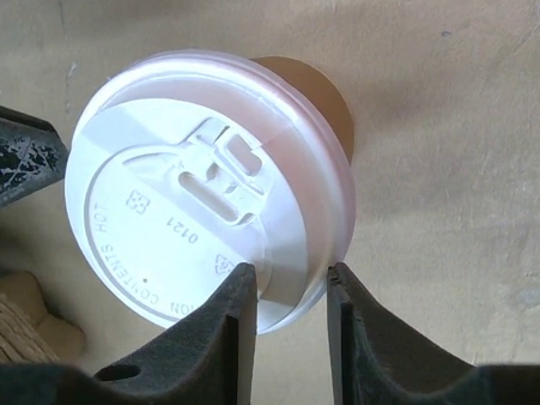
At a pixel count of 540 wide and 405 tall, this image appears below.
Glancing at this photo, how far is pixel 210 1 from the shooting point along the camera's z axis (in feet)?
0.733

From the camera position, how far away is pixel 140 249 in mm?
154

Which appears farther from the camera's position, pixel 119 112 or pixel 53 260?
pixel 53 260

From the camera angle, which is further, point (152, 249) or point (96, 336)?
point (96, 336)

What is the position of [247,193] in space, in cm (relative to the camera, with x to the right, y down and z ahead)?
(-0.6, -0.2, 13.6)

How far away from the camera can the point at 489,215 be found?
221mm

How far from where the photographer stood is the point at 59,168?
0.508ft

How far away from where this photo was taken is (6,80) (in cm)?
27.2

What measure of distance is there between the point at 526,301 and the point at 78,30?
0.242 metres

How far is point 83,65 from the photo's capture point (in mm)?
255

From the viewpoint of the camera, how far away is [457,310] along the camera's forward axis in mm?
244

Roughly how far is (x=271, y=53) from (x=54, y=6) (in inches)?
4.18

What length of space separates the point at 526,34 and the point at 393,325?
0.480ft

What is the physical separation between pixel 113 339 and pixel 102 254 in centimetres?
18.5

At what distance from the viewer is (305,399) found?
297mm

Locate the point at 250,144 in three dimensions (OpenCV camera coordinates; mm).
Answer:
(-5, -14, 131)

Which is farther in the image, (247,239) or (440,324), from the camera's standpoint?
(440,324)

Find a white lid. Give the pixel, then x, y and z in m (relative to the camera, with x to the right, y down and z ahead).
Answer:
[200, 206], at (-0.019, 0.001, 0.142)
